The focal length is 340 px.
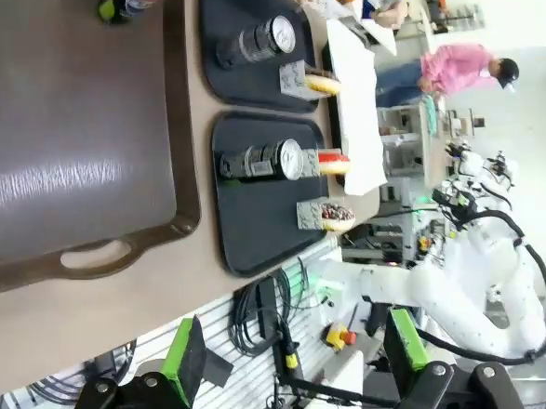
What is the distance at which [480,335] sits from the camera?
2.368ft

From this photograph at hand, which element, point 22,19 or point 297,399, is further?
point 297,399

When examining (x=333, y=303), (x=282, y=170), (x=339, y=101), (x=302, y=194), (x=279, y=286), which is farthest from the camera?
(x=333, y=303)

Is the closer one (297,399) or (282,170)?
(282,170)

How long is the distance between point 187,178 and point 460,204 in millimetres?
849

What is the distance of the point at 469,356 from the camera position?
723 millimetres

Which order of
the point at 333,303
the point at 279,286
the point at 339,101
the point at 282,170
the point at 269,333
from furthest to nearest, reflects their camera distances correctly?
1. the point at 333,303
2. the point at 279,286
3. the point at 269,333
4. the point at 339,101
5. the point at 282,170

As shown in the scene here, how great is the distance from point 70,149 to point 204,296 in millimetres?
269

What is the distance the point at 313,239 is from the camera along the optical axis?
0.702 m

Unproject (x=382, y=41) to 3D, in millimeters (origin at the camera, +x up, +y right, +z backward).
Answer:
(752, 497, -1371)

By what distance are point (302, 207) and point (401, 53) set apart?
3495mm

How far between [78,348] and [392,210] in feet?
7.900

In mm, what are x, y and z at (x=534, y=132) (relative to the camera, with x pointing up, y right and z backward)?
(969, 3380, -3382)

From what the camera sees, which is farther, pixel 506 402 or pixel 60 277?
pixel 60 277

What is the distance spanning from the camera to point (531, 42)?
9.628 ft

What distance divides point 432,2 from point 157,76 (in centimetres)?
430.0

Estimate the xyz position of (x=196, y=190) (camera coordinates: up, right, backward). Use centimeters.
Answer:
(1.8, -9.6, -41.9)

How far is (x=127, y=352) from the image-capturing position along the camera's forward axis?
0.503 m

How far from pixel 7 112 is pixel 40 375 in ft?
0.868

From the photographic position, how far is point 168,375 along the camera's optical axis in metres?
0.114

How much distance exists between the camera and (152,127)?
0.389m

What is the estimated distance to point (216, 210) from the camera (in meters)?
0.483

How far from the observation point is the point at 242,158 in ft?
1.480
